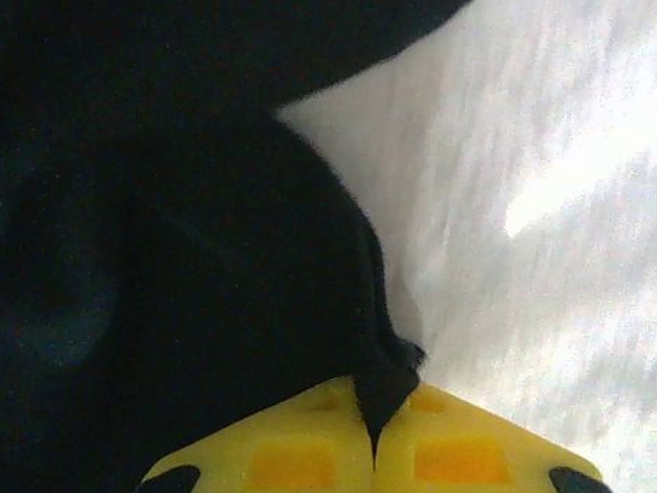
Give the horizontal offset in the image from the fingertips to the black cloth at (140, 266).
Left: 3.7 cm.
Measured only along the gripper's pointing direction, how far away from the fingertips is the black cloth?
0.5 cm.
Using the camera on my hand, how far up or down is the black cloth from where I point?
Up: 2.5 cm.
